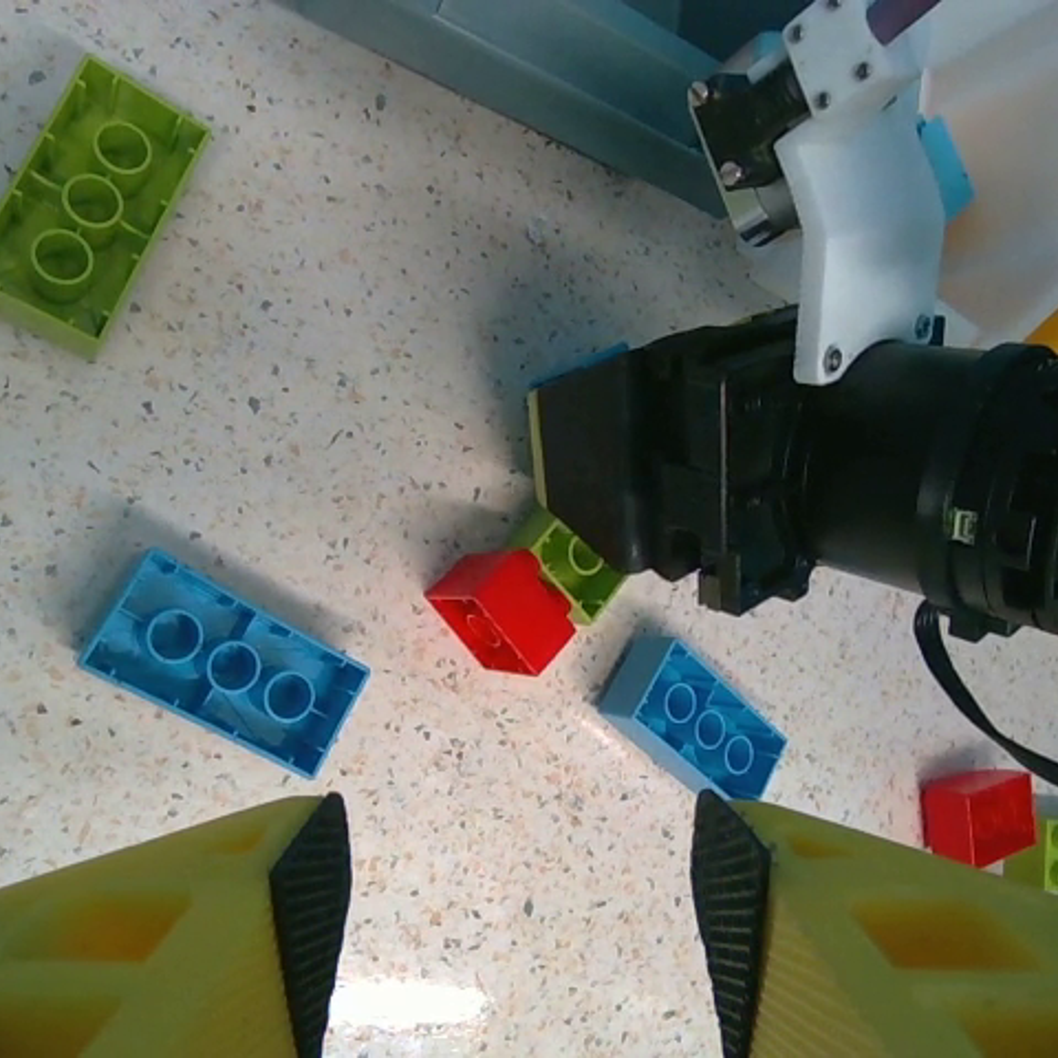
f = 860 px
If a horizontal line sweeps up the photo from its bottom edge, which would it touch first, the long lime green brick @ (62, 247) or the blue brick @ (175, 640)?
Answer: the blue brick
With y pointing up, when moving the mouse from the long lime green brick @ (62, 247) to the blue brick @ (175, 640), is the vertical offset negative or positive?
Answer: negative
